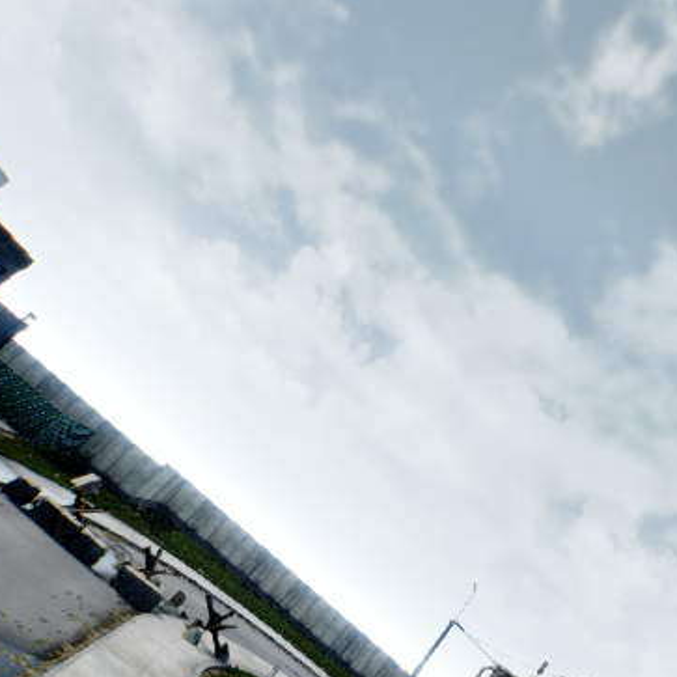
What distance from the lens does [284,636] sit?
42.2m

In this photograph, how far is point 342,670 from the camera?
46.7 meters

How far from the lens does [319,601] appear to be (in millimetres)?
52340

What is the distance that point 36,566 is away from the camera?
1909 centimetres

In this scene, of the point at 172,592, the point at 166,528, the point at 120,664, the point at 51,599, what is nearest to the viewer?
the point at 120,664

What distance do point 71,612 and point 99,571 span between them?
624 centimetres

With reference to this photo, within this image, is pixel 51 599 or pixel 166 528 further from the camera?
pixel 166 528

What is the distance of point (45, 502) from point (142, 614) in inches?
228

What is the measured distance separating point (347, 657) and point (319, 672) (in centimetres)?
1291

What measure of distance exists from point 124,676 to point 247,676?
9531mm

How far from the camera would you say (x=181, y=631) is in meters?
23.4

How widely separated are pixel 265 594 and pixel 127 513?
62.8 ft

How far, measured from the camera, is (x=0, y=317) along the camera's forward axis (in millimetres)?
30127

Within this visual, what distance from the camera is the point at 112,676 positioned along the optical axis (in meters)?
15.0

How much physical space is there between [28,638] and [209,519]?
41.0 metres

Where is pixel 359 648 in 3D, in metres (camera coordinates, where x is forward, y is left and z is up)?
(51.34, -1.98, -28.40)

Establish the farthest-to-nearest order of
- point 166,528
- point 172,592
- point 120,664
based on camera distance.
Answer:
point 166,528 > point 172,592 > point 120,664

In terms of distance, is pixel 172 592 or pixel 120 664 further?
pixel 172 592

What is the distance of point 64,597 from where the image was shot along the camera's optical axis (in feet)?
60.0

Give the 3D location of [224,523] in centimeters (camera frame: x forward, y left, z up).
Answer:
(5388, 990, -1701)

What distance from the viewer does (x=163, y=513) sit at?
53587 millimetres

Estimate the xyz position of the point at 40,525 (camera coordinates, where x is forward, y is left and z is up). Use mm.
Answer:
(23486, 11017, -7243)
